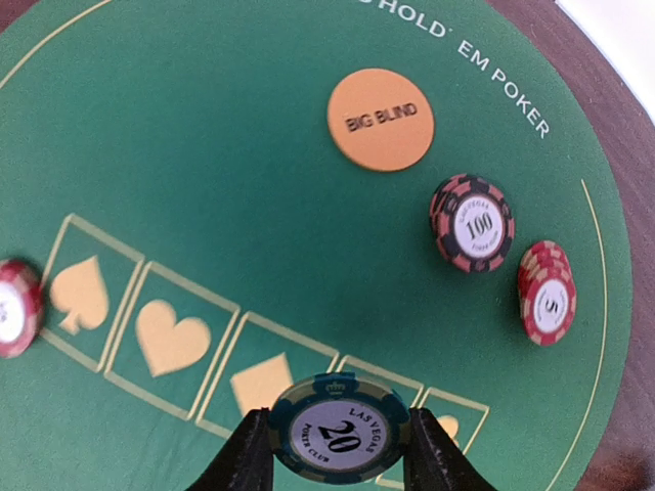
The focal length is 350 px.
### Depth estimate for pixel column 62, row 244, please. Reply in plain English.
Close to 0.119 m.

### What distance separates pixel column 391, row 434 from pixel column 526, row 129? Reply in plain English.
Best guess: 0.168 m.

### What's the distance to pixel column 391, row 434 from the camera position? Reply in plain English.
Roughly 0.083 m from the viewpoint.

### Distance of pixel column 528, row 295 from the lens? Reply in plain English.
0.147 m or so.

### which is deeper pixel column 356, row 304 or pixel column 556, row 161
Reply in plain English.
The farther one is pixel column 556, row 161.

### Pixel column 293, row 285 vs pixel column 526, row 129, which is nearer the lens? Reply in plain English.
Pixel column 293, row 285, it seems.

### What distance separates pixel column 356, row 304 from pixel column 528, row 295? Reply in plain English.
I get 0.084 m.

